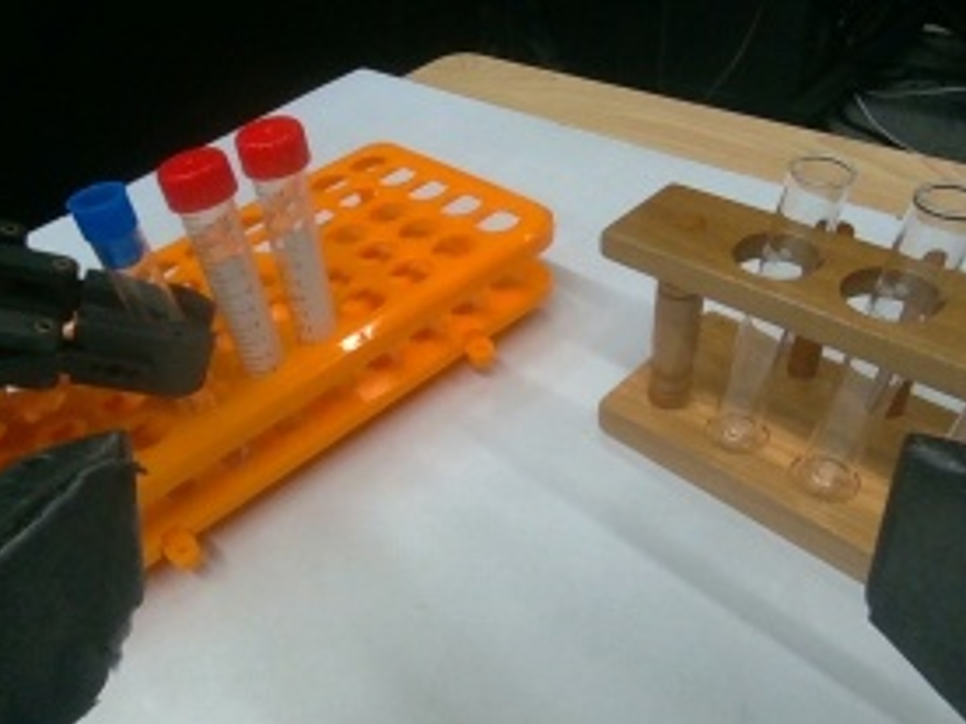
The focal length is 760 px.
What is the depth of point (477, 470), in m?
0.278
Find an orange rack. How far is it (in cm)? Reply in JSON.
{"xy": [435, 236], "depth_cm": 30.5}
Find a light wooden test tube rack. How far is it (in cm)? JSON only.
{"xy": [687, 236], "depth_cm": 21.3}
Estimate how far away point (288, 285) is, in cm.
25.3
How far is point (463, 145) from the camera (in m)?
0.464
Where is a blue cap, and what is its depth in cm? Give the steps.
Location: (99, 204)
Opposite edges: (90, 186), (129, 264)
Size in pixels = sqrt((129 - 90)^2 + (264 - 186)^2) = 87 px
True size: about 2.3 cm
Distance from the camera = focal length * true size / size in pixels = 760 * 2.3 / 87 = 20.1 cm
